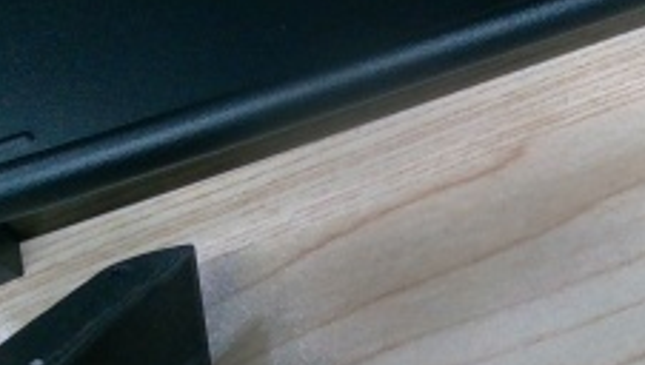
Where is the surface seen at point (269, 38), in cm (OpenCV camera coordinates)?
(-0.9, -2.7, 12.2)

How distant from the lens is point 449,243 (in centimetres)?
11.1

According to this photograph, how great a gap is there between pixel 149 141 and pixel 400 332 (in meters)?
0.06

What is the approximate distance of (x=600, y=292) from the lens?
0.334 feet

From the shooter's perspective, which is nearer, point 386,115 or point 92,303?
point 92,303

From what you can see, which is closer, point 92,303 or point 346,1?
point 92,303

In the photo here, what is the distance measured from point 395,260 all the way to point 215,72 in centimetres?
4.7

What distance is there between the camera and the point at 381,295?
0.11 meters

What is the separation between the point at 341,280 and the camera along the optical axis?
11.1cm

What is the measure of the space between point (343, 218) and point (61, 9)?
0.07 meters

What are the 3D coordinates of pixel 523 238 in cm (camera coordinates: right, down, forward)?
(3.7, 1.0, 10.9)

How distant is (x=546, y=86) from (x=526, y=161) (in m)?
0.02

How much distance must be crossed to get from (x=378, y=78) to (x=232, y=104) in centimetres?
2.6

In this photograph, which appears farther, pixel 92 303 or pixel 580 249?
pixel 580 249

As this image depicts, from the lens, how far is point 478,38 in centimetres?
11.6

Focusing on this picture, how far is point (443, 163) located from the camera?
0.12 m

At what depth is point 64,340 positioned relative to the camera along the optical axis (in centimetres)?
7.0

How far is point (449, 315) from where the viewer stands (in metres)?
0.10

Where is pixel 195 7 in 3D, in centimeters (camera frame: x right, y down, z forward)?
(-2.4, -3.4, 12.9)

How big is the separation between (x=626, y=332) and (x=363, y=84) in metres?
0.07

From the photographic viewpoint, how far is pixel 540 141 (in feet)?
0.39
